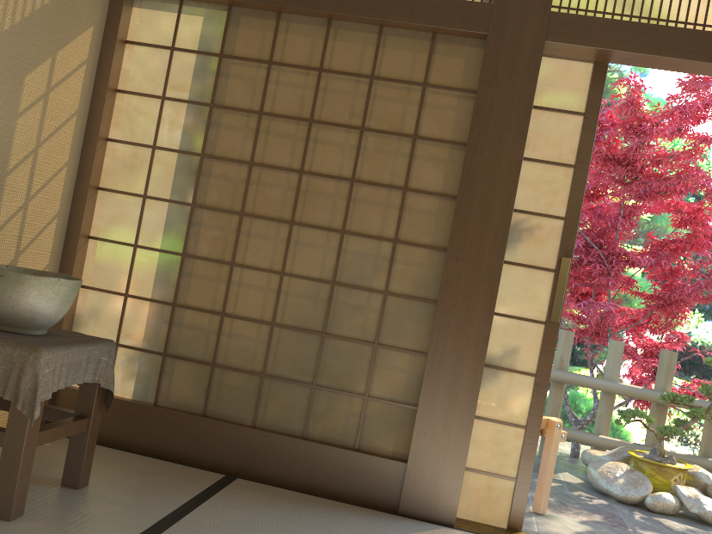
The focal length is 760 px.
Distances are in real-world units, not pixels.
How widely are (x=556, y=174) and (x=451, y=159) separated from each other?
1.65ft

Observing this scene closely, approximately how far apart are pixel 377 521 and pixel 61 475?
1.33 meters

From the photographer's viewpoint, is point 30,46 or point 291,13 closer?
point 30,46

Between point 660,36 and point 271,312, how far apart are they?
7.11ft

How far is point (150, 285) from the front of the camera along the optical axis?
379cm

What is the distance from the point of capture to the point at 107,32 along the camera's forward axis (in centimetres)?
378

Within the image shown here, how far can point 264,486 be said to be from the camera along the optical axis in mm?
3484

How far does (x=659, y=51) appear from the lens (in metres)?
3.36

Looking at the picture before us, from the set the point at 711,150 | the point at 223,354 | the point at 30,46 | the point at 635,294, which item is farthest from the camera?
the point at 711,150

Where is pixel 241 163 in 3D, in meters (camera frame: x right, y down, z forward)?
(-0.56, -0.50, 3.74)

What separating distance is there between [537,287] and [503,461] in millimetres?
836

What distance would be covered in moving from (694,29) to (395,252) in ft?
5.37

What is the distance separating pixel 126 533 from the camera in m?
2.63

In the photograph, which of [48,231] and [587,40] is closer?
[587,40]

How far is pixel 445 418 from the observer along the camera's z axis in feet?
11.3

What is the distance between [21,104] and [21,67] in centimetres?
15

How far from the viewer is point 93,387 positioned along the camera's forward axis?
2.99m

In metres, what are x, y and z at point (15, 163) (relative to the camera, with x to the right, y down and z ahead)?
(-1.46, -0.44, 3.30)

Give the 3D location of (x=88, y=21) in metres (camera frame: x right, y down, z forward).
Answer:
(-1.27, -1.16, 3.64)

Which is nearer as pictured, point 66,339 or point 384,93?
point 66,339

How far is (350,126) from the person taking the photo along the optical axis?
3.65 meters

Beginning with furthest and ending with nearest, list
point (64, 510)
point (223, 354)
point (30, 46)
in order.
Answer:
point (223, 354), point (30, 46), point (64, 510)

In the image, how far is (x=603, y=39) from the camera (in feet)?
11.2
